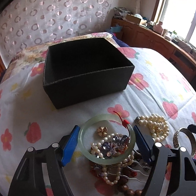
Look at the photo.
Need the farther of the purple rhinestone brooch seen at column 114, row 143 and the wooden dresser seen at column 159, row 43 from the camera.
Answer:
the wooden dresser
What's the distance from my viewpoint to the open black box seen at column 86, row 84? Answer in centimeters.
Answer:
approx. 11.8 cm
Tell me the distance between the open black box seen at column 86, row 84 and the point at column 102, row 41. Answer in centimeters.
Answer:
approx. 13.2 cm
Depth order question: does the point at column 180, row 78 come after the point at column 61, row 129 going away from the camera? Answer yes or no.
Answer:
yes
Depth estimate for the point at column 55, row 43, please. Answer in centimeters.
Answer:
approx. 92.2 cm
